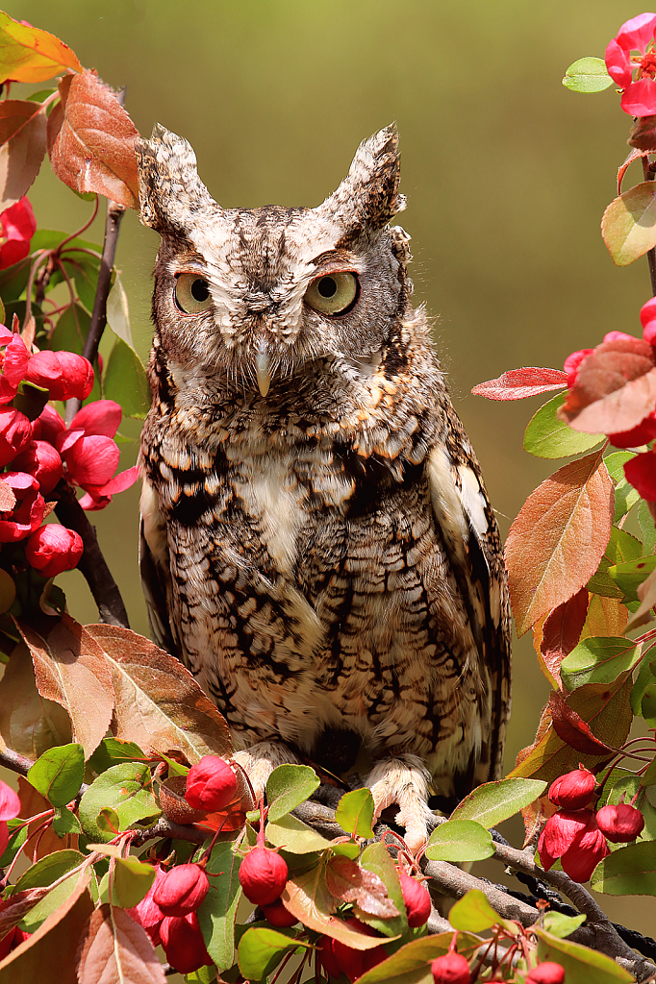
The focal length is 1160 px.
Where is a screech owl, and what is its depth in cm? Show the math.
Pixel: (319, 490)
Opposite edges: (166, 131), (413, 845)
Span in pixels = √((413 − 166)² + (845 − 131)²) = 756 px
Physical span ≈ 22.5 cm
Distance from the camera = focal length × physical span ÷ span in pixels = 1160 × 22.5 ÷ 756 = 34.5 cm
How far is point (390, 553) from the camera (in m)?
0.339
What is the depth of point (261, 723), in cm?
37.6
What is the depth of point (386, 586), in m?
0.341
